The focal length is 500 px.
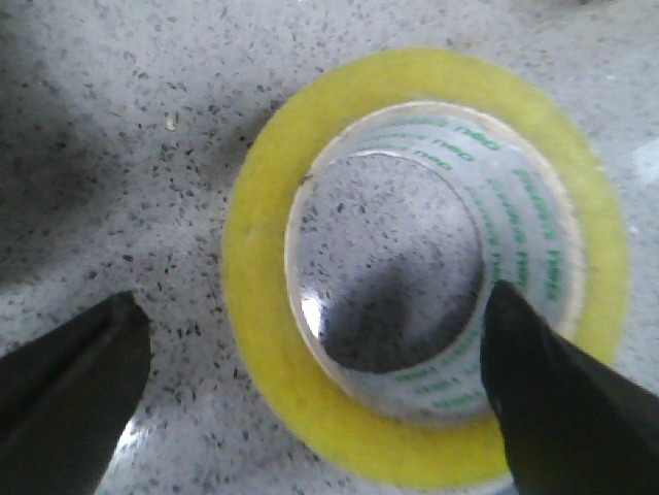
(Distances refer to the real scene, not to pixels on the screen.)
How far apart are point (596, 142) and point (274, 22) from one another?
0.132 metres

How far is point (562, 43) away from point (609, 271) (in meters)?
0.106

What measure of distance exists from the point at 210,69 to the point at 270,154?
0.212 feet

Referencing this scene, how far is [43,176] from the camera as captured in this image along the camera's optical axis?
0.155 meters

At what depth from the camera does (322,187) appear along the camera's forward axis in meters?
0.174

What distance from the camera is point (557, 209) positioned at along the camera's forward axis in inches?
5.53

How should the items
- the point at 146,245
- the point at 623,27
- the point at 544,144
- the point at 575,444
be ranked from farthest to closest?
1. the point at 623,27
2. the point at 146,245
3. the point at 544,144
4. the point at 575,444

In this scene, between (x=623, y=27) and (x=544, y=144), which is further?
(x=623, y=27)

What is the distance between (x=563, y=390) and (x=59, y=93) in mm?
159

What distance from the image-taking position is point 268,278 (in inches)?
4.64

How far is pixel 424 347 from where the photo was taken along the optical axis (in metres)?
0.175

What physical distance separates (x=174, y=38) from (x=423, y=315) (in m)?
0.126

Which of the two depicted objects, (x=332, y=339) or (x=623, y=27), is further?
(x=623, y=27)

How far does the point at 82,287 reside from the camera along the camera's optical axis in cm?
15.4

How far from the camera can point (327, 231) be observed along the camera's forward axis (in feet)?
0.566

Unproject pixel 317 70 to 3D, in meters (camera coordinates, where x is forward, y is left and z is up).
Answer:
(0.178, 0.004, 0.054)

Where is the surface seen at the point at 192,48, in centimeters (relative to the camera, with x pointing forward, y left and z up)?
(16.9, 4.6, 5.8)

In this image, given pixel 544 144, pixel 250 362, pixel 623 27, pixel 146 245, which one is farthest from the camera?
pixel 623 27

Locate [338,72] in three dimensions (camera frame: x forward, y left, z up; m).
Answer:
(0.129, -0.002, 0.039)

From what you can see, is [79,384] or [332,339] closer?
[79,384]

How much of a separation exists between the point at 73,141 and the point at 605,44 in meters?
0.202

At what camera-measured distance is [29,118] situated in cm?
15.6

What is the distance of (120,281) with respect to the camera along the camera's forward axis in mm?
157
